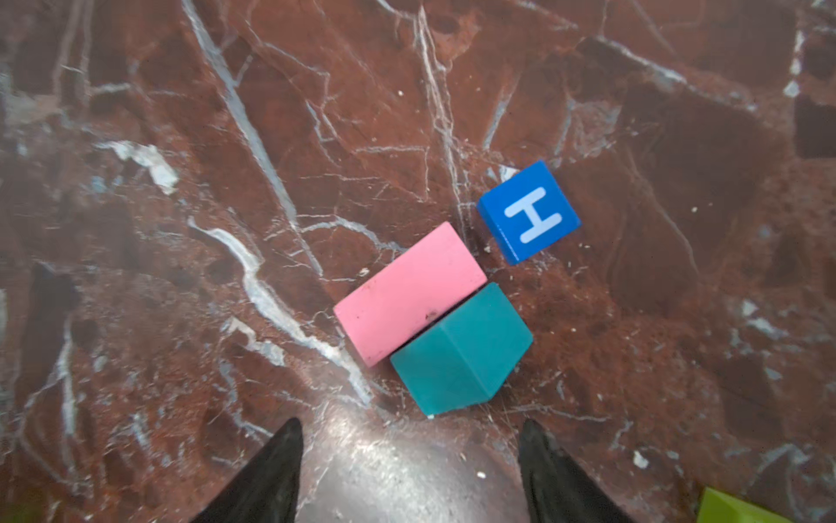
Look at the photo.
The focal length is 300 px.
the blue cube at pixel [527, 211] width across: 31 millimetres
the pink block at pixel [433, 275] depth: 125 millimetres
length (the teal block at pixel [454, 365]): 57 millimetres
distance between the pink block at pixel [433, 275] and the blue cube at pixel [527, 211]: 45 millimetres
